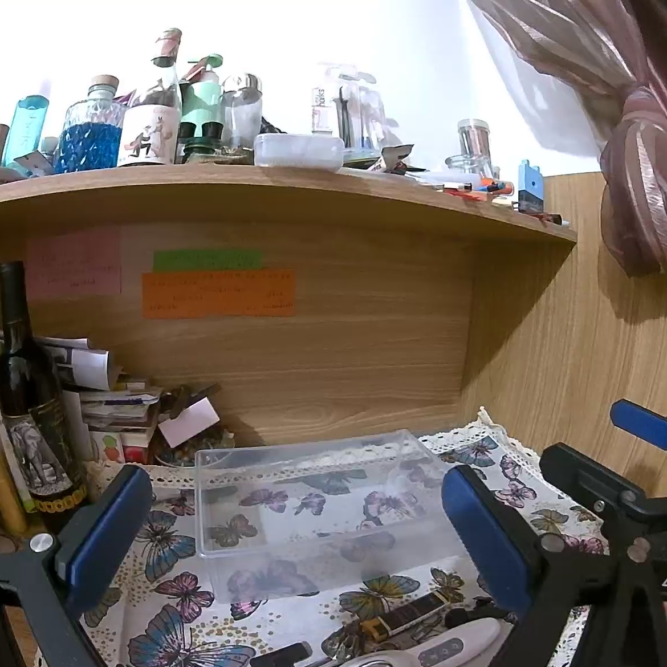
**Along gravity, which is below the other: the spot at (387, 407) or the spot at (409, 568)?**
the spot at (409, 568)

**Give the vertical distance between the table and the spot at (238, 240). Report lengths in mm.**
about 285 mm

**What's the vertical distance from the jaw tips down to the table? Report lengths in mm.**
about 196 mm

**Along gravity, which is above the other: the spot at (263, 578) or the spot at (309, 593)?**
the spot at (263, 578)

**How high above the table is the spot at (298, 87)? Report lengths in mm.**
about 531 mm

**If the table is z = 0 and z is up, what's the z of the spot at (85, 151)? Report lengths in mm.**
about 364 mm

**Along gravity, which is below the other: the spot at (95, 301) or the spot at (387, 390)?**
the spot at (387, 390)

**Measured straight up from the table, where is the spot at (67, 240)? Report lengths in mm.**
about 298 mm

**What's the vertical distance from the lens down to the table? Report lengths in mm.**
about 272 mm

